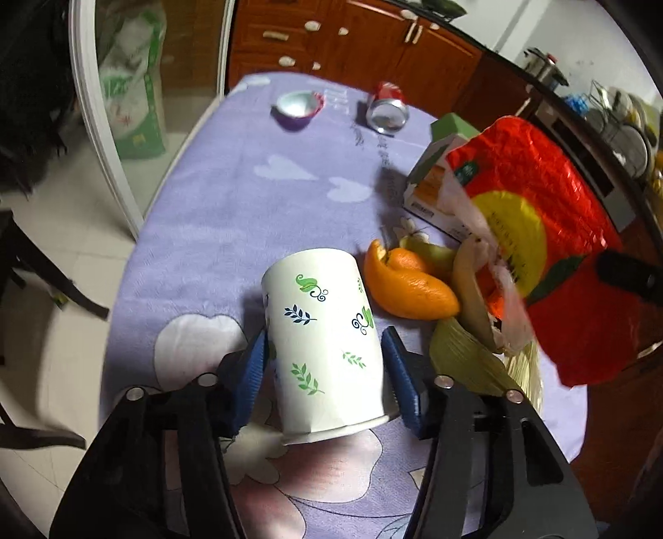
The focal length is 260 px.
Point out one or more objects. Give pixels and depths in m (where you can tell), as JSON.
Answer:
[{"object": "white paper cup", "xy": [321, 331], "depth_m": 0.099}, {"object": "red can", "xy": [387, 108], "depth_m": 0.272}, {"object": "dark chair", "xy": [32, 265]}, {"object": "lilac tablecloth", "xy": [216, 216], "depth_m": 0.186}, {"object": "small purple tub", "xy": [296, 108], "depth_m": 0.264}]

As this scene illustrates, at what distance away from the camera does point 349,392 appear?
0.282 feet

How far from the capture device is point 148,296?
0.144m

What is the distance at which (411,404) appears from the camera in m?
0.071

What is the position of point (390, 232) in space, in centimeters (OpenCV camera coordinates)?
(5.9, -3.3, 22.4)

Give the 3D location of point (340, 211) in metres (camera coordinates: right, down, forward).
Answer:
(0.014, -0.050, 0.220)

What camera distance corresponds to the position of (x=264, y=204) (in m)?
0.203

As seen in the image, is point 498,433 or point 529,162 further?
point 529,162

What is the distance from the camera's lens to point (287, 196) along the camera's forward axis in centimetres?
21.3

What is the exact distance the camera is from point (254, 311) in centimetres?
16.0

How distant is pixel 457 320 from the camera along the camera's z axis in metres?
0.161

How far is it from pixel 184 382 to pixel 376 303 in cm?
14.2

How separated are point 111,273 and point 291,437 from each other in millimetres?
789

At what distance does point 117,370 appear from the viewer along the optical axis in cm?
11.4

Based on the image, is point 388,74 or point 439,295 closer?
point 439,295

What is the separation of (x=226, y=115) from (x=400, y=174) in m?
0.221

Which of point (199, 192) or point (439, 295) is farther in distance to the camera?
point (199, 192)

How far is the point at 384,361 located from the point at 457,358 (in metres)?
0.078
